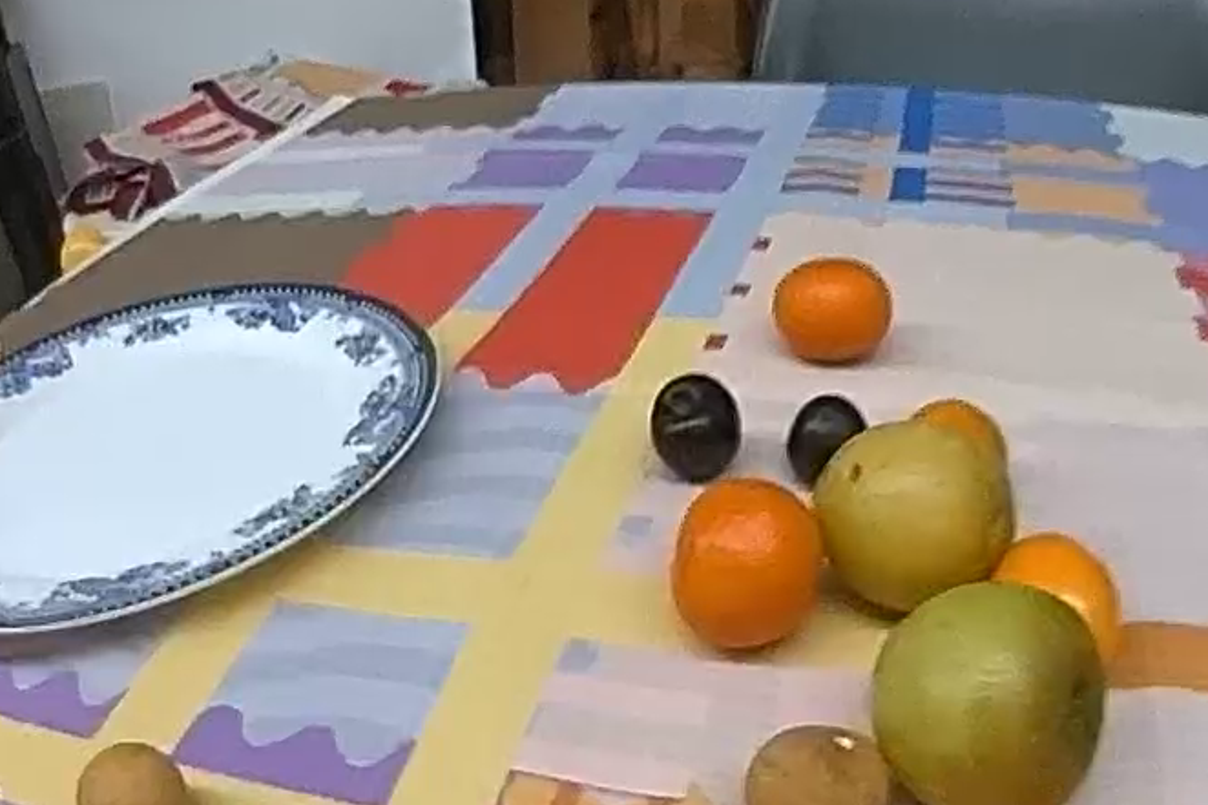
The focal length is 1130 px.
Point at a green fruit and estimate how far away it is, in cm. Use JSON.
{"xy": [991, 683], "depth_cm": 20.4}
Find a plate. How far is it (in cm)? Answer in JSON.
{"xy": [139, 453], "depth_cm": 34.4}
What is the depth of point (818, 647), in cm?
27.3
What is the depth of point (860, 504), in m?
0.260
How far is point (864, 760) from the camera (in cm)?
21.3
